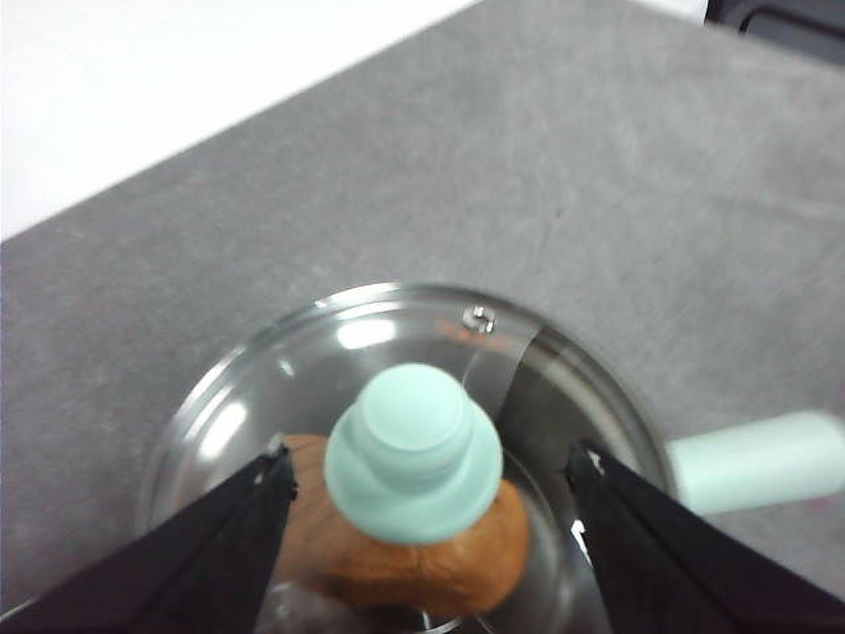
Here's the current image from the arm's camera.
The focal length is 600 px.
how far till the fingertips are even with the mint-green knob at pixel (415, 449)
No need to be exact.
About 2 cm.
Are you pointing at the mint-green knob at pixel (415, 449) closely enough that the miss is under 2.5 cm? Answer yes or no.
Yes.
